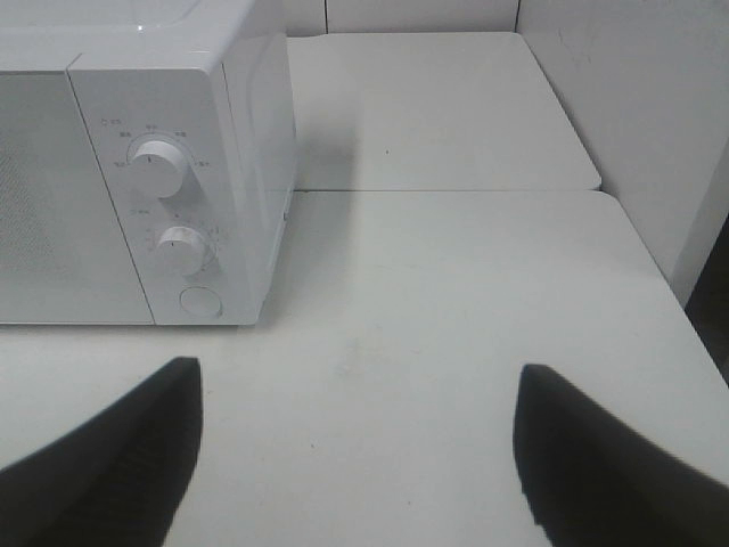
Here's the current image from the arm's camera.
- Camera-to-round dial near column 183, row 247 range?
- About 16.9 inches from the camera.
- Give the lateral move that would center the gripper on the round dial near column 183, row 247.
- Something like 5.1 inches to the left.
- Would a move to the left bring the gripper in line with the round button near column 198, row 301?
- yes
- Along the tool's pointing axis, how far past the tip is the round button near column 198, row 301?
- Still 13.3 inches.
